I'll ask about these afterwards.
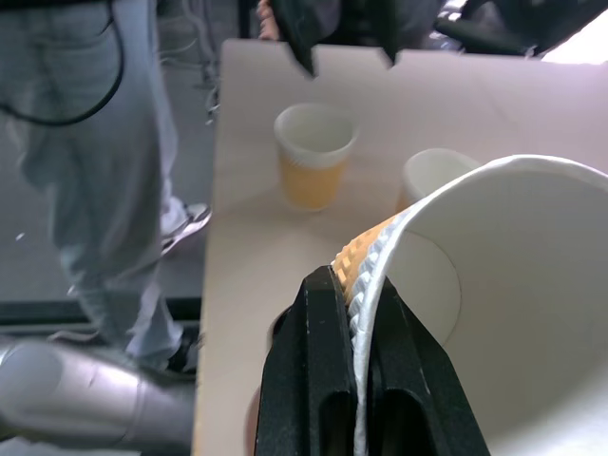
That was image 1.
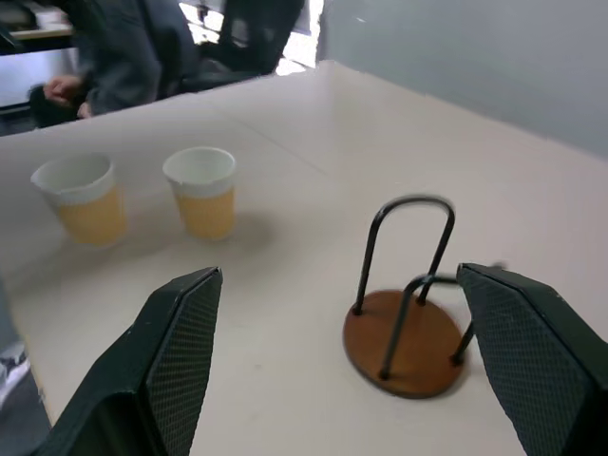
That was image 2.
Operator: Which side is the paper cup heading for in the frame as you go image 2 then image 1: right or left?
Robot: right
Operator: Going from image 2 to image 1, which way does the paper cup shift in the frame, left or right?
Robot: right
